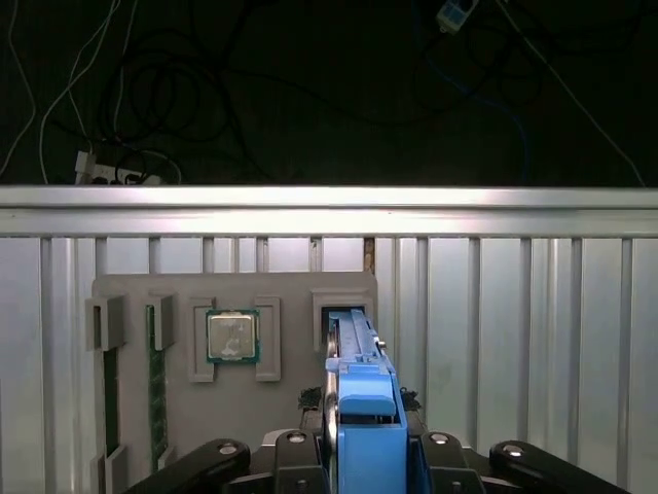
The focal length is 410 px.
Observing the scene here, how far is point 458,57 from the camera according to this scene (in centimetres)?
111.6

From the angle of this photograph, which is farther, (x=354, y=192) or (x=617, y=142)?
(x=617, y=142)

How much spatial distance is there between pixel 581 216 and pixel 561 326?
0.085 meters

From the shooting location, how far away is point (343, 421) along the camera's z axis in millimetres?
125

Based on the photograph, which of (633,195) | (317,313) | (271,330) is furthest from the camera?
(633,195)

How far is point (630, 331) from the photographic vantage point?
0.310 metres

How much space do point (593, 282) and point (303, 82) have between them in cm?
96.7

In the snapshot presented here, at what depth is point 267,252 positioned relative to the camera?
30.2 centimetres

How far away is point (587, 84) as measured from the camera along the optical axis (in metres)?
1.134

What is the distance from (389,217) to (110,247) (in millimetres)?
207

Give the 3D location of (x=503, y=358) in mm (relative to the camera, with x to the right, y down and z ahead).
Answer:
(133, 81, 308)

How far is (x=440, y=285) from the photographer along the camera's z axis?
30.5cm

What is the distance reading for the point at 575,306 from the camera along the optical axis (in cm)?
30.9

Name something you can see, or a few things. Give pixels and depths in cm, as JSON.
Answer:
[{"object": "disk", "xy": [367, 423], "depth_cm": 12.4}, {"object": "processor chip", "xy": [230, 337], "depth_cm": 28.1}]

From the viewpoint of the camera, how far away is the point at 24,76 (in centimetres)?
110.3

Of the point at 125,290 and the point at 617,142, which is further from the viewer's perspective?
the point at 617,142

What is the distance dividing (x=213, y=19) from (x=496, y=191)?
3.514 feet

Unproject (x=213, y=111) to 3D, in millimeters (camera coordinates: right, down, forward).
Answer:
(-314, -381, 1100)
